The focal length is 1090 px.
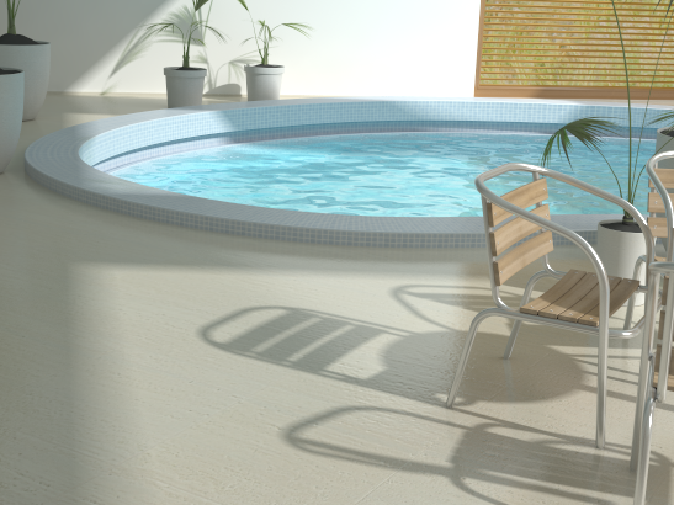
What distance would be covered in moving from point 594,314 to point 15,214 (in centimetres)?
350

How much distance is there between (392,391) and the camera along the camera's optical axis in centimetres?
364

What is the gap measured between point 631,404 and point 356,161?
19.3 feet

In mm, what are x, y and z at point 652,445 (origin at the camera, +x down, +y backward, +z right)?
(571, -3330, 937)

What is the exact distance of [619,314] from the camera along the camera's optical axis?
4.58 meters

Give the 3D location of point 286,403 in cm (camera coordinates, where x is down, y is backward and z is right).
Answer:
(47, -349, -16)

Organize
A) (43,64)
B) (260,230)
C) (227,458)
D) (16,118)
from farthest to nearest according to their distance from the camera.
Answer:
(43,64), (16,118), (260,230), (227,458)

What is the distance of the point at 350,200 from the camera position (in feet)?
25.5

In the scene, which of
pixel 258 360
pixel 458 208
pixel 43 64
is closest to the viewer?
pixel 258 360

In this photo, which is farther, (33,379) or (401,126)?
(401,126)

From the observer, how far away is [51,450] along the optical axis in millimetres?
3077

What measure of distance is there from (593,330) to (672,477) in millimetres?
453

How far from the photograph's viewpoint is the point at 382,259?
17.2 feet

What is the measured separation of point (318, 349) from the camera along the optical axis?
3.99 metres

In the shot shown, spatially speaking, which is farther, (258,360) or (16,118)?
(16,118)

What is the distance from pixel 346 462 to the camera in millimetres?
3103

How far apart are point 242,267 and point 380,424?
5.80 feet

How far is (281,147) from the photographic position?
9.90 metres

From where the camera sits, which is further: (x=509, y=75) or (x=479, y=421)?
(x=509, y=75)

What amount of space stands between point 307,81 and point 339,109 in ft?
3.31

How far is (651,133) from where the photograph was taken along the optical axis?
11.4 metres

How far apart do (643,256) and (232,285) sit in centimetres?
170

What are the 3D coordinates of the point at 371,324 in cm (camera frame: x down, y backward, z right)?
(28, -429, 13)
